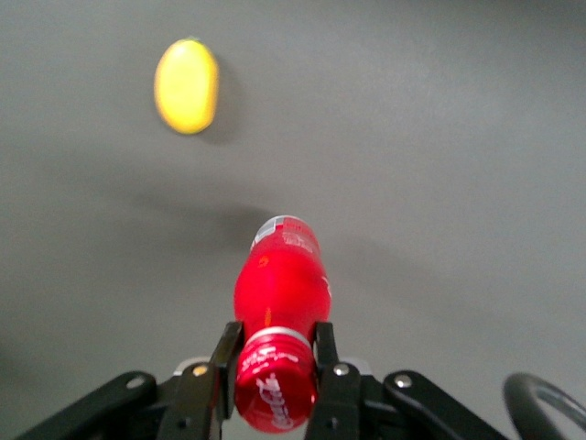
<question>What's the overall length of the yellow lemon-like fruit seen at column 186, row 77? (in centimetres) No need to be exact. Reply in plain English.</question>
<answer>Measured along its longest side, the yellow lemon-like fruit seen at column 186, row 77 is about 8 centimeters.</answer>
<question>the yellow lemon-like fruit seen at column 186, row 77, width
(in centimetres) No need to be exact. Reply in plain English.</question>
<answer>A grasp on the yellow lemon-like fruit seen at column 186, row 77 requires a jaw opening of about 6 centimeters.</answer>
